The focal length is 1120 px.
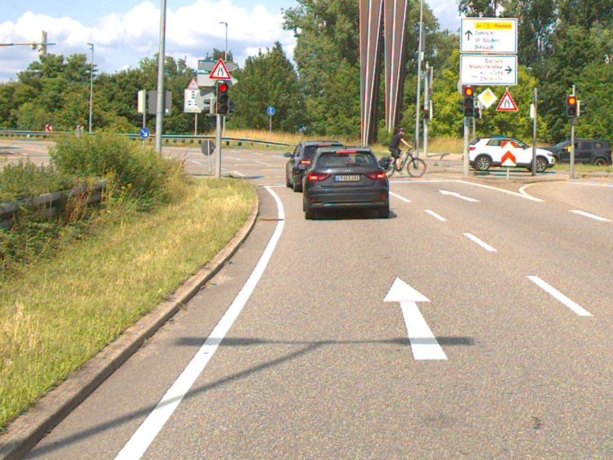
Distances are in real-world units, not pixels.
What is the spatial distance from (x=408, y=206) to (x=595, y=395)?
63.0 feet

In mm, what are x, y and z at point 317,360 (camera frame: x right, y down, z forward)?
(84, 881, 8076)

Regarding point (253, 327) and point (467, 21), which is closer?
point (253, 327)

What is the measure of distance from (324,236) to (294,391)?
11.4m

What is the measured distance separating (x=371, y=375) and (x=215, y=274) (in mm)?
5892

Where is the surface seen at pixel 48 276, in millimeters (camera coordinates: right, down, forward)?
(-2493, 423, 11250)

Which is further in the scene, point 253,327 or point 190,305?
point 190,305

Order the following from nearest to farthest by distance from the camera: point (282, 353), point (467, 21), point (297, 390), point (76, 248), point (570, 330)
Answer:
point (297, 390)
point (282, 353)
point (570, 330)
point (76, 248)
point (467, 21)

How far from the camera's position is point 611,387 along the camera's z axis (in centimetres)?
696

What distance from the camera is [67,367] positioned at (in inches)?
284

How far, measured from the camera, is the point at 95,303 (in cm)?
937

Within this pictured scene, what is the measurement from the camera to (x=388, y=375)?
7466 millimetres

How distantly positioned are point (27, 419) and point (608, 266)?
9290 mm

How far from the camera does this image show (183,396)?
6969 millimetres

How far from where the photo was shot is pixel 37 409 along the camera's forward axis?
6.27 meters

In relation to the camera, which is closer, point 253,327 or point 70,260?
point 253,327

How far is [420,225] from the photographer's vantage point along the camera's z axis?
67.4ft

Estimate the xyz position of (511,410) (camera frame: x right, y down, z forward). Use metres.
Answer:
(1.18, 0.99, 6.45)

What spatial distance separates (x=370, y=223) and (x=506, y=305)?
10.8 meters

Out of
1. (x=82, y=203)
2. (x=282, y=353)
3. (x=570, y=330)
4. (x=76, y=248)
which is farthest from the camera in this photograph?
(x=82, y=203)

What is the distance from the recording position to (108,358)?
305 inches

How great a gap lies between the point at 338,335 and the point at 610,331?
2.24m

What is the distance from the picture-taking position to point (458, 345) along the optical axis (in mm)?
8530
